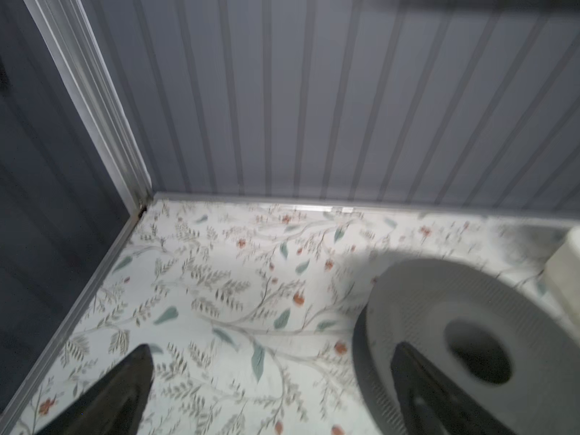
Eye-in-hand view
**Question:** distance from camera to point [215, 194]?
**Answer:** 50.5 cm

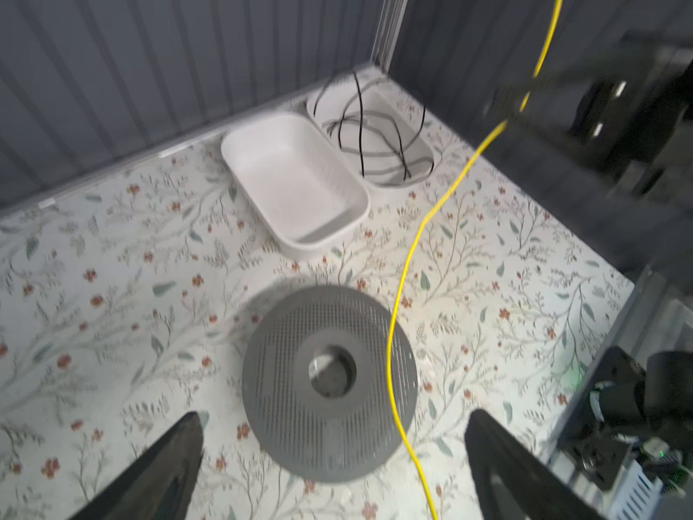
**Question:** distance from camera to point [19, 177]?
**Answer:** 42.1 cm

